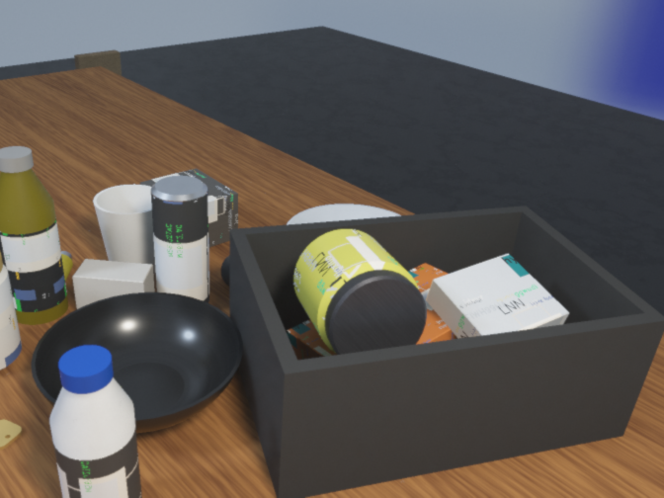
Query: Check which of the box at (493, 299) and point (25, 314) is farther from the camera.
Result: Point (25, 314).
Query: Looking at this photo, would you say the can at (181, 236) is nearer to the camera than point (627, 309)?
Result: Nope.
Query: Depth estimate for the bottle at (28, 238), please.
Result: Around 60.0 centimeters.
Query: Could you check which is nearer to the camera, point (449, 289) or point (427, 367)?
Result: Point (427, 367).
Query: Between point (363, 417) and point (57, 212), which is further from where the shot was taken?
Result: Point (57, 212).
Query: How far is point (317, 493) from where the picture was taken?
Result: Around 49.4 centimeters.
Query: Measure the bottle at (28, 238) to the can at (181, 236), straight line.
Result: Around 13.6 centimeters.
